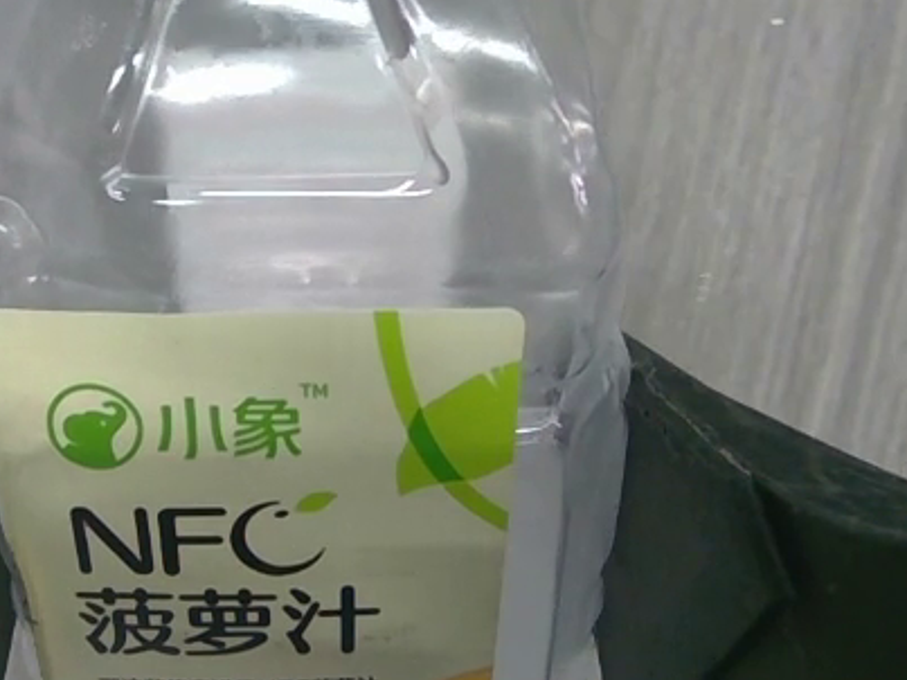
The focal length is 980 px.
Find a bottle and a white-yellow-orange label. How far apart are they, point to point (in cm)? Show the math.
Bottle: pixel (268, 124), depth: about 8.5 cm
White-yellow-orange label: pixel (250, 462), depth: about 9.2 cm
Gap in the image plane: about 3.1 cm
Depth gap = 9.2 - 8.5 = 0.7 cm
Distance = sqrt(gap in the image plane^2 + depth gap^2) = sqrt(3.1^2 + 0.7^2) = 3.2 cm
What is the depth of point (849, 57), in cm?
23.0
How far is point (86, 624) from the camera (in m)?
0.100
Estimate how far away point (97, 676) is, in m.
0.103
